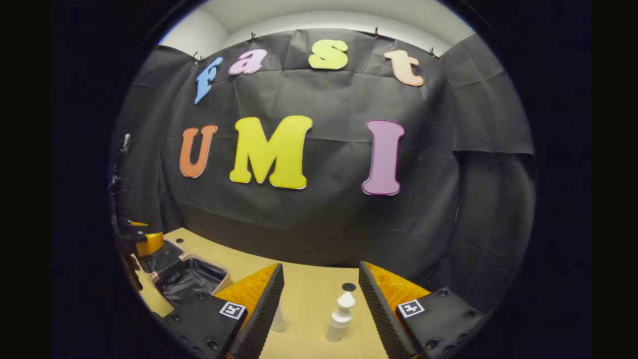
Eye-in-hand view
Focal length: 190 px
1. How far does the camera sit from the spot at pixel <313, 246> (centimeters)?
75.3
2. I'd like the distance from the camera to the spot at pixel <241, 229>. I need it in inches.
31.1
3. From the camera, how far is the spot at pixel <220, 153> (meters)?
0.826
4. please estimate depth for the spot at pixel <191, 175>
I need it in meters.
0.847
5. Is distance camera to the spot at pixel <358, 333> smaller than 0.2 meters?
Nope
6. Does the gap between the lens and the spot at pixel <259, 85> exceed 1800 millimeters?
Nope
